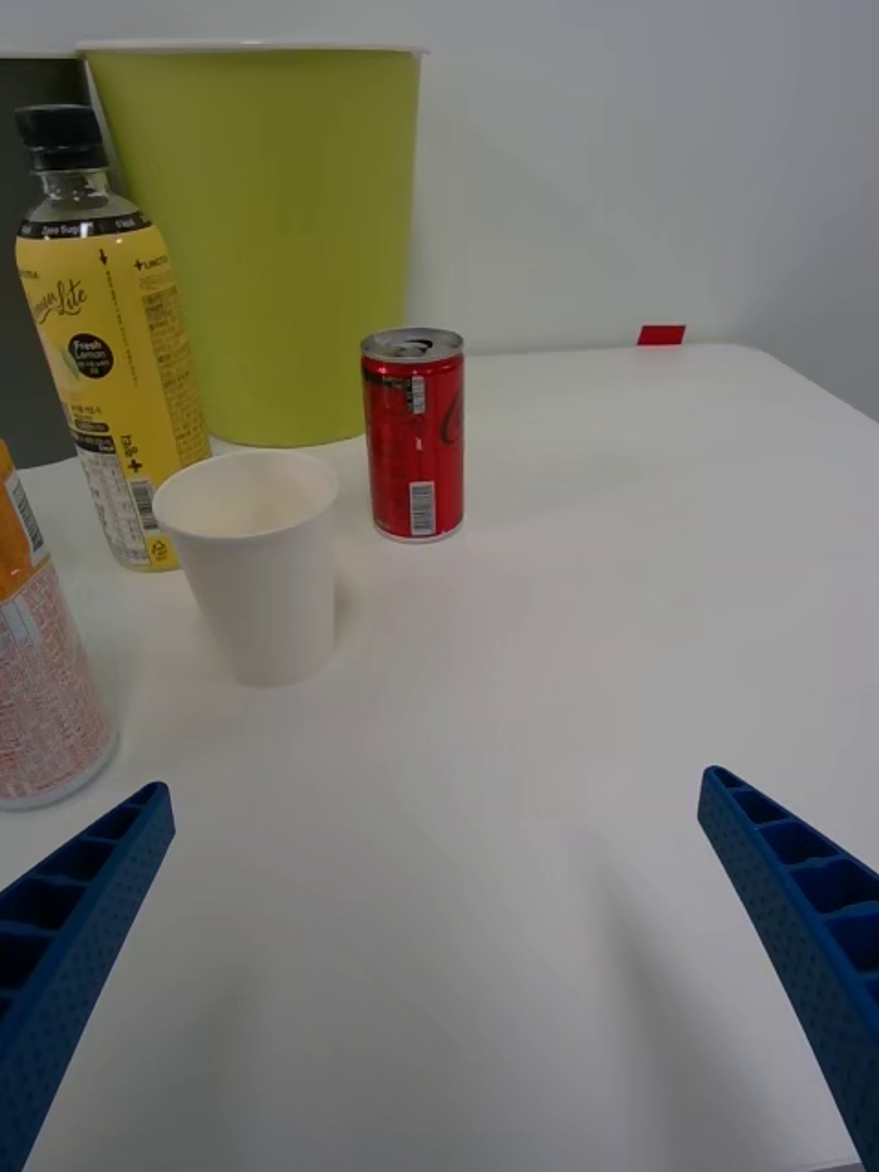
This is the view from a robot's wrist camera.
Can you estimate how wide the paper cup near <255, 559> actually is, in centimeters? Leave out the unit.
6.2
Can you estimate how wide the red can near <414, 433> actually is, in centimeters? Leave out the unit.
5.0
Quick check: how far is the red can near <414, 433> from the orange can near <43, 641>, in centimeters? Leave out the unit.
19.6
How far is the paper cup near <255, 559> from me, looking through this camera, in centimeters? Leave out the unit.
26.3
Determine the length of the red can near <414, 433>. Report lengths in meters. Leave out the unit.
0.111
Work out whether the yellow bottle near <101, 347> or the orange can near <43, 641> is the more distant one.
yellow bottle
